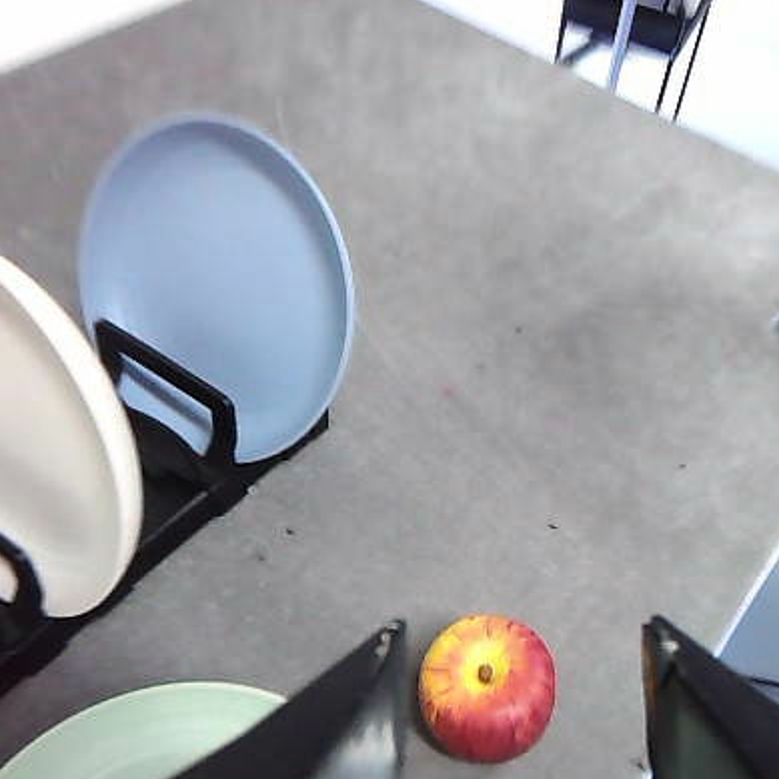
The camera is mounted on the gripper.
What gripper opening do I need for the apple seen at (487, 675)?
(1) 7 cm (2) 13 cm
1

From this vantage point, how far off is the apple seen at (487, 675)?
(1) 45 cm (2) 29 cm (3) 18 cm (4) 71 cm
1

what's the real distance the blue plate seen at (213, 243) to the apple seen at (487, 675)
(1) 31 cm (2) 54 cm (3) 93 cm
1

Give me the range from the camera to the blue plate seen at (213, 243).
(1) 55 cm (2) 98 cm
1

